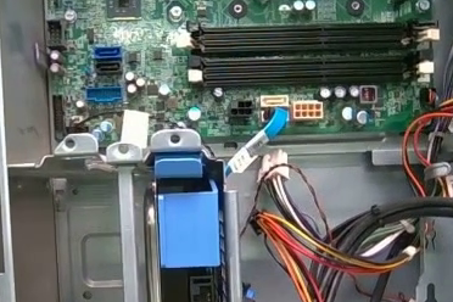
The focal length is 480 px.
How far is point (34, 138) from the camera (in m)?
0.28
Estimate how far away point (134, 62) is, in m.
0.31
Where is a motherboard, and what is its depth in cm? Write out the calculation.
Pixel: (199, 21)
Endpoints: (48, 27), (432, 27)
Size in pixels = 432 − 48 = 384 px
Actual size ≈ 24.0 cm
Depth = focal length × actual size ÷ size in pixels = 480 × 24.0 ÷ 384 = 30.0 cm
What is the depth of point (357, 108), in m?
0.31
